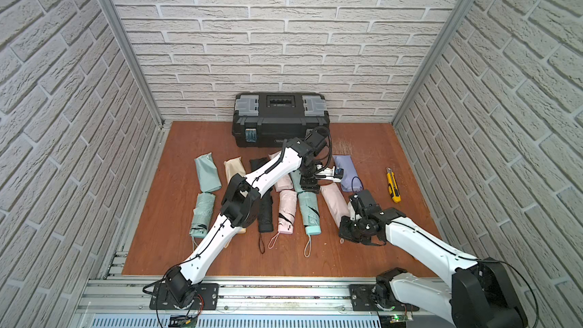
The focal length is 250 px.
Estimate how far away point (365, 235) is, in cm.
72.1
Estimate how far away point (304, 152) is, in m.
0.725
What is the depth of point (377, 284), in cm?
68.0
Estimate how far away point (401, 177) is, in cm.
104.0
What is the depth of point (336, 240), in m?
0.871
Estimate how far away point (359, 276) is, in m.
0.802
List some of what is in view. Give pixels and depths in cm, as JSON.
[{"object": "mint green sleeved umbrella", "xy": [309, 211], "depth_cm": 90.3}, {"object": "aluminium mounting rail", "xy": [235, 297], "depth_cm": 76.7}]
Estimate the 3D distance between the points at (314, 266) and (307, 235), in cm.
10.1
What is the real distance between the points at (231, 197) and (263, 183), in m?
0.090
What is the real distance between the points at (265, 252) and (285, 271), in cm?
8.8
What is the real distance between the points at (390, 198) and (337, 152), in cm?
28.4
